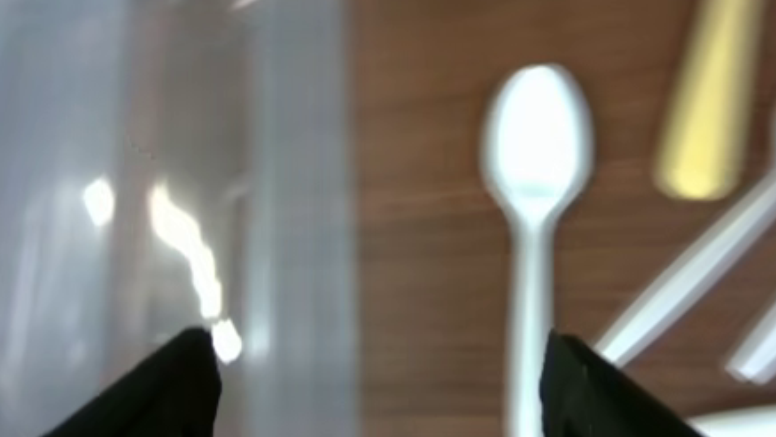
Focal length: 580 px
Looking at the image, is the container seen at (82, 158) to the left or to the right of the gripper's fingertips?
left
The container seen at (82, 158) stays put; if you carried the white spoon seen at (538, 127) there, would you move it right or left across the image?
left
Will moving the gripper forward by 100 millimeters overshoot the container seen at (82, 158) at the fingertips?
no
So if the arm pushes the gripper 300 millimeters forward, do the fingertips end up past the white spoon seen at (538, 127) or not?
yes
